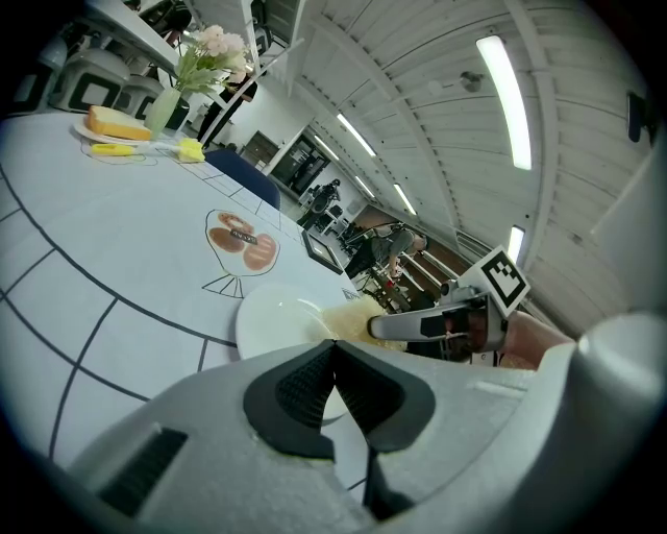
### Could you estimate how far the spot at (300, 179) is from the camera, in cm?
404.5 cm.

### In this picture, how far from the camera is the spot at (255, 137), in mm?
3350 mm.

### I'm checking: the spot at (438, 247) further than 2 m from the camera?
Yes.

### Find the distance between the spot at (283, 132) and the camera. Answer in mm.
3496 mm.

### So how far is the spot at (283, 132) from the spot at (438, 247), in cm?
540.7 cm.

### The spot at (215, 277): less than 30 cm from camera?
Yes.

